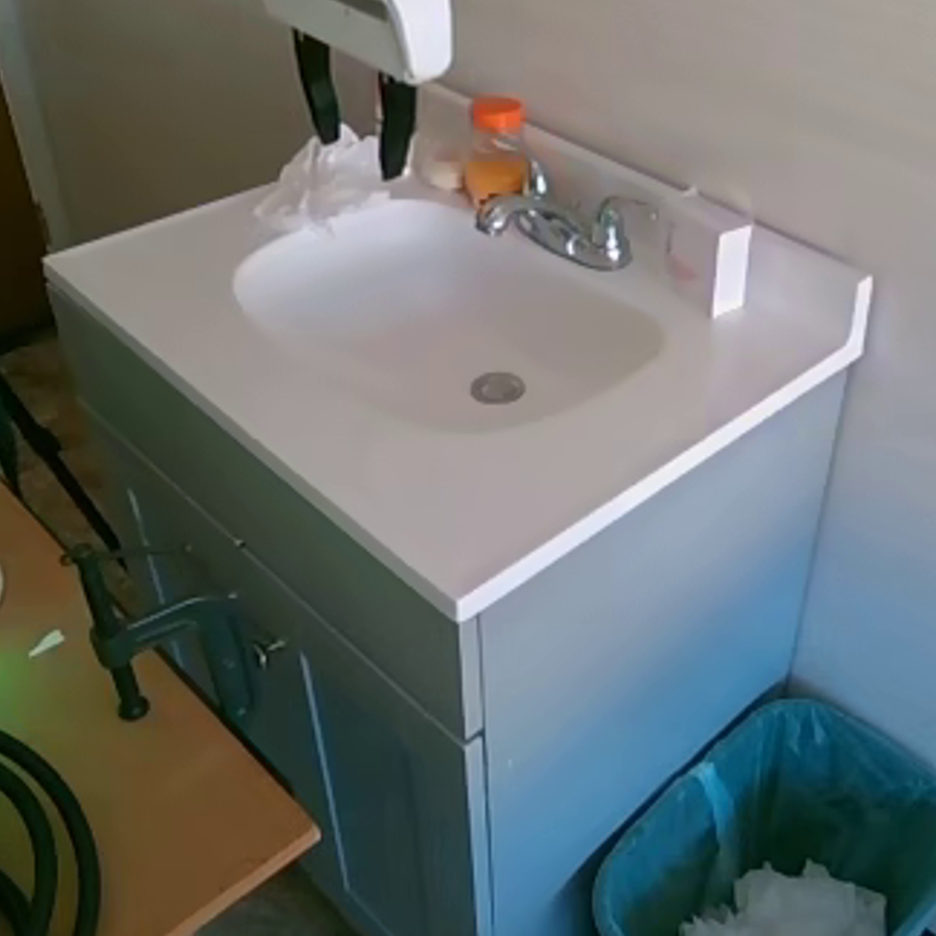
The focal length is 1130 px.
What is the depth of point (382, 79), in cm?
85.6
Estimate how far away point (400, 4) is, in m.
0.785
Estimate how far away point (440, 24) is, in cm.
81.3
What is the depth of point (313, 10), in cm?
86.9
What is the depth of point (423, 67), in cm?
81.7
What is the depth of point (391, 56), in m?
0.824
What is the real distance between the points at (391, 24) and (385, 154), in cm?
11.6
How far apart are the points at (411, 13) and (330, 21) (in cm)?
10.1
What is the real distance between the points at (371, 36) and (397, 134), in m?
0.082
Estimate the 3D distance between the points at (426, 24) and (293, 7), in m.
0.150
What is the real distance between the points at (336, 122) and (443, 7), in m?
0.190
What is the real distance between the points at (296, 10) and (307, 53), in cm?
3.7
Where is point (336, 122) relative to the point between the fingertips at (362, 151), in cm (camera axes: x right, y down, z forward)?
-2.6, -2.8, 1.8
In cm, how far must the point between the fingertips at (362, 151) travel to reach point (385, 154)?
5.2
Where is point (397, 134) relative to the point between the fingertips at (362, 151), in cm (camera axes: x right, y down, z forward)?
3.8, -0.3, -5.0
